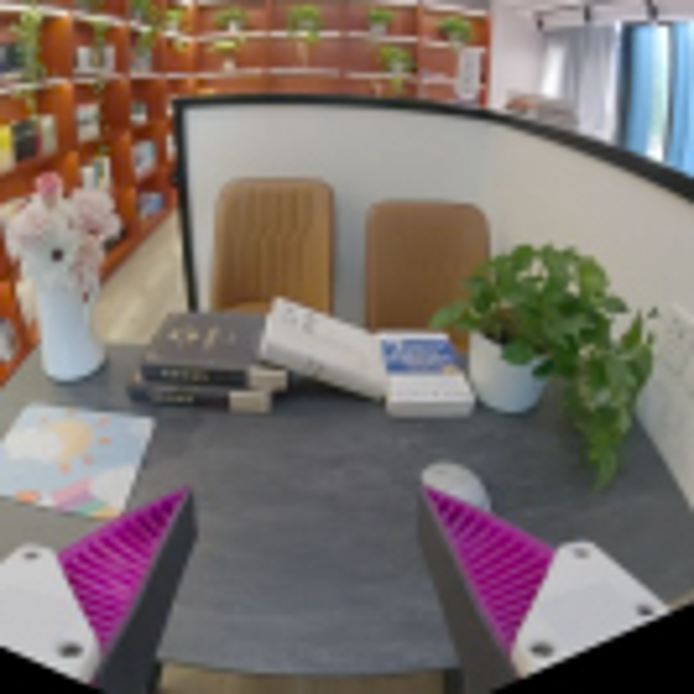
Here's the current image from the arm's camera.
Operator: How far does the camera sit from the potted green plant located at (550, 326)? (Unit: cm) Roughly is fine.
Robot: 57 cm
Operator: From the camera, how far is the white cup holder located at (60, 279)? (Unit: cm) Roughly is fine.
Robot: 58 cm
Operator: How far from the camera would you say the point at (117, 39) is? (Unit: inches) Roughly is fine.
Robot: 93 in
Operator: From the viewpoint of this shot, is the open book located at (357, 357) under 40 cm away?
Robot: No
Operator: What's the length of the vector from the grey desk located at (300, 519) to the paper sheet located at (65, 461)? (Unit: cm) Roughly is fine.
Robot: 35 cm
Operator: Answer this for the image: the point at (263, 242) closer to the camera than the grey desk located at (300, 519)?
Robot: No
